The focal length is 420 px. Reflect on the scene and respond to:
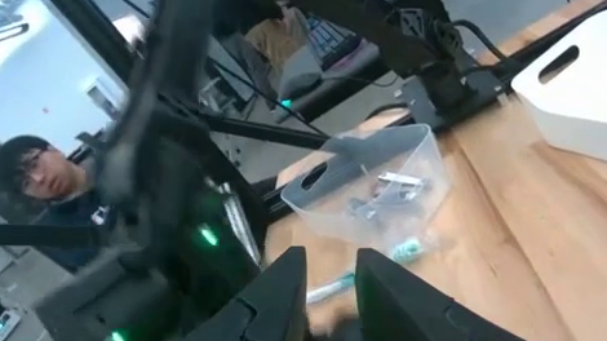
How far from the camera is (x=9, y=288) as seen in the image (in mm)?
3480

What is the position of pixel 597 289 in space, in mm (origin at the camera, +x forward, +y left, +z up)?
(310, -221, -90)

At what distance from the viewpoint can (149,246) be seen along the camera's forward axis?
250mm

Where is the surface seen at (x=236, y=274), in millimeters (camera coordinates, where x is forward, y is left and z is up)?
(286, 46, -72)

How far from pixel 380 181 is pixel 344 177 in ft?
0.205

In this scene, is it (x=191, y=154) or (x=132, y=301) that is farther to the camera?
(x=191, y=154)

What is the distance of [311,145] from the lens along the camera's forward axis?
0.656 meters

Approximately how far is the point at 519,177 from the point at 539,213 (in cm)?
6.3

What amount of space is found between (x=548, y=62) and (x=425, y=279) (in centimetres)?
27.0

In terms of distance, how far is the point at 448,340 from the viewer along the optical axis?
0.060 metres

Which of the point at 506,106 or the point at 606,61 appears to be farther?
the point at 506,106

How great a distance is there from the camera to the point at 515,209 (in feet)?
1.380

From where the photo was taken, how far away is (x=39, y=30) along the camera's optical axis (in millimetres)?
4102

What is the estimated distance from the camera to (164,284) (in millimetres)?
255

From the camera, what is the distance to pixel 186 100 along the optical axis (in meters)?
0.292

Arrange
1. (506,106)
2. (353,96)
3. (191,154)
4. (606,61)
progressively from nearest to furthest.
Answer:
(191,154)
(606,61)
(506,106)
(353,96)

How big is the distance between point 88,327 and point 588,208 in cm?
40.2

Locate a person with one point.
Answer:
(38, 176)
